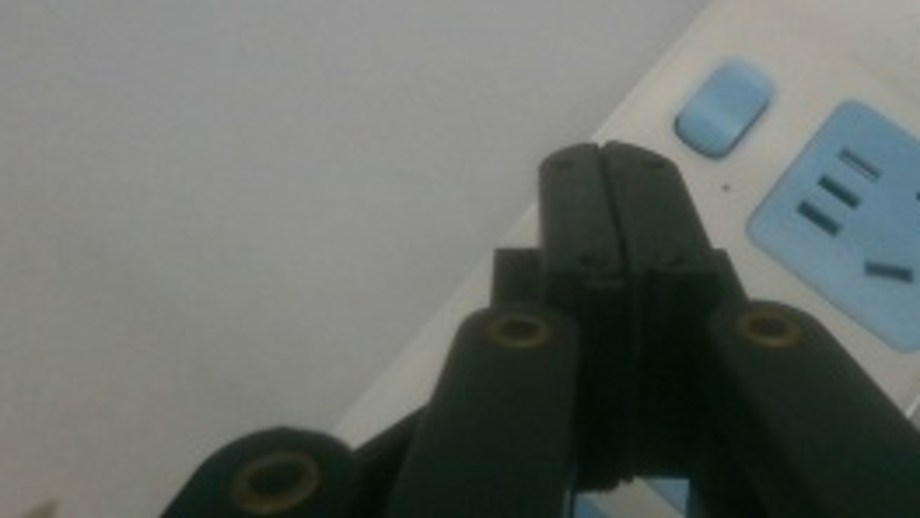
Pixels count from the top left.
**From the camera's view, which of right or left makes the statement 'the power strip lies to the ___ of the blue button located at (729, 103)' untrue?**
left

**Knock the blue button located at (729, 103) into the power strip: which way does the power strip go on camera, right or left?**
right

